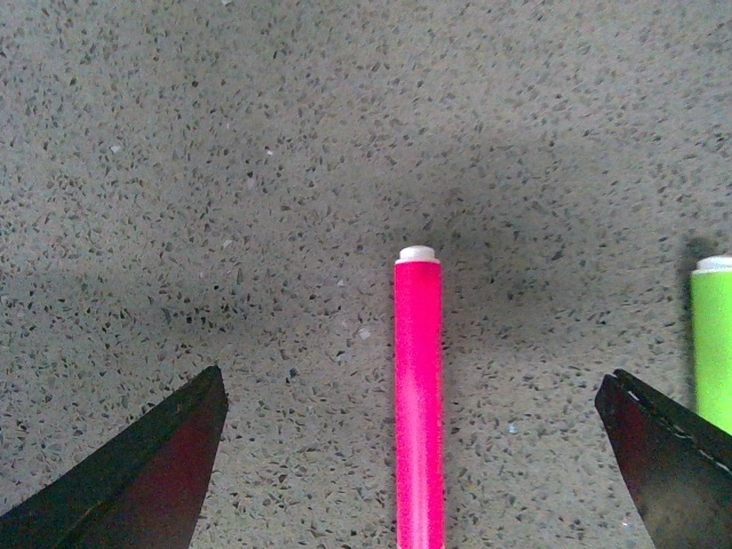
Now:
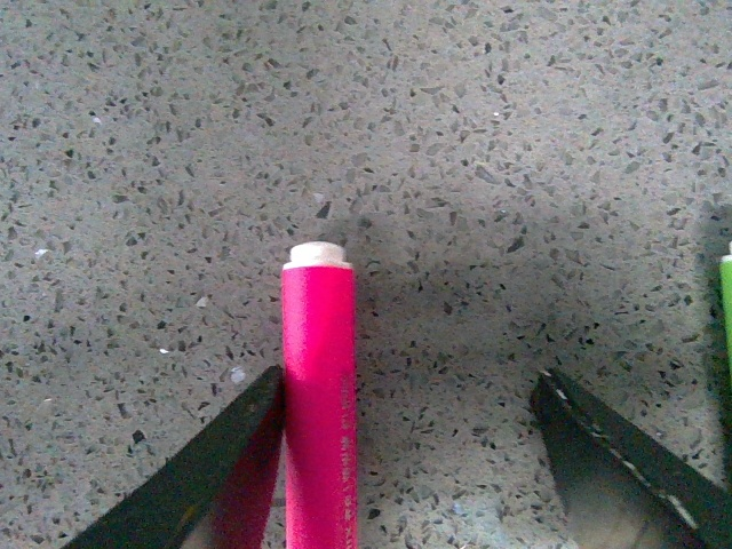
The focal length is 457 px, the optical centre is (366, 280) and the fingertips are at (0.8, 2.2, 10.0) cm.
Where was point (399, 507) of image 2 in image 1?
[472, 426]
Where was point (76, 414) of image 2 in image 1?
[249, 355]
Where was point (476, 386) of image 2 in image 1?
[527, 348]
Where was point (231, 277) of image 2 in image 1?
[363, 266]
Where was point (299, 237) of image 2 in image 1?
[410, 242]
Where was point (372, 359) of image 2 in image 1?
[458, 327]
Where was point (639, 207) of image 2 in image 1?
[640, 235]
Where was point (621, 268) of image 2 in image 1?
[626, 275]
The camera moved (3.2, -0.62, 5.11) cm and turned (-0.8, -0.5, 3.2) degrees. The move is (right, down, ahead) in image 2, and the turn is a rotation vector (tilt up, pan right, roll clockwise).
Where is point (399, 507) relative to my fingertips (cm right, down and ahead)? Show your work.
In image 1: (472, 426)
Lens distortion: small
Without the rotation = (472, 426) rotated by (0.8, 0.5, -3.2) degrees = (484, 413)
Disparity in y = 413 − 507 = -94 px
Pixels from centre = 413 − 280 = 133 px
Depth = (focal length × move down − pixels from centre × move ahead) / disparity = (457 × (-0.62) − 133 × 5.11) / (-94) = (-283.34 − 679.63) / (-94) = -962.97 / (-94) = 10.2 cm
Right of the camera = (x − centre x) × depth / focal length = (399 − 366) × 10.2 / 457 = 0.7 cm
Down from the camera = (y − centre y) × depth / focal length = (507 − 280) × 10.2 / 457 = 5.1 cm
Offset = (right, down, depth) − fingertips = (0.7, 5.1, 10.2) − (0.8, 2.2, 10.0) = (-0.1, 2.9, 0.2) cm
If I closed now, would that point be between the fingertips? no
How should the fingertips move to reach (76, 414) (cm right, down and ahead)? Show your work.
In image 1: (249, 355)
Lens distortion: small
Without the rotation = (249, 355) rotated by (0.8, 0.5, -3.2) degrees = (258, 355)
Disparity in x = 258 − 76 = 182 px
Pixels from centre = 258 − 366 = -108 px
Depth = (focal length × move right − pixels from centre × move ahead) / disparity = (457 × 3.2 − (-108) × 5.11) / 182 = (1462.4 − (-551.88)) / 182 = 2014.28 / 182 = 11.1 cm
Right of the camera = (x − centre x) × depth / focal length = (76 − 366) × 11.1 / 457 = -7.0 cm
Down from the camera = (y − centre y) × depth / focal length = (414 − 280) × 11.1 / 457 = 3.3 cm
Offset = (right, down, depth) − fingertips = (-7.0, 3.3, 11.1) − (0.8, 2.2, 10.0) = (-7.8, 1.1, 1.1) cm
If I closed now, would that point be between the fingertips? no
